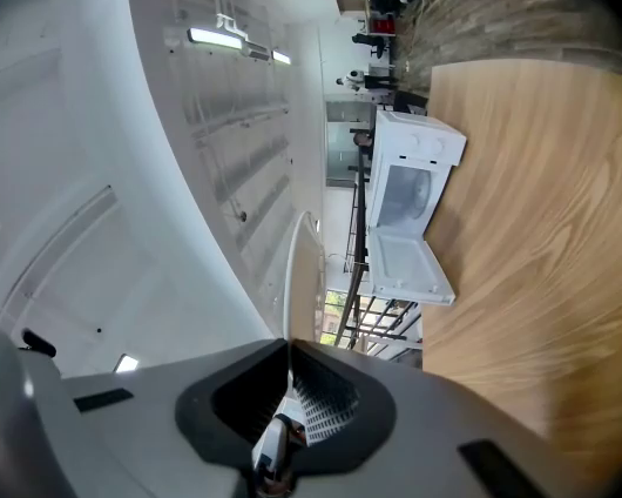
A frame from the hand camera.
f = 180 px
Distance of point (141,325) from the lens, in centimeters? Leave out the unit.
178.9

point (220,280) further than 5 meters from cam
no

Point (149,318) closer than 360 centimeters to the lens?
yes

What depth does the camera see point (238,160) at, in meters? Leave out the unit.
3.449

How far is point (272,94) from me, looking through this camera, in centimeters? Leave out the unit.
403.5

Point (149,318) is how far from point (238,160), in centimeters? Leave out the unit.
346.2

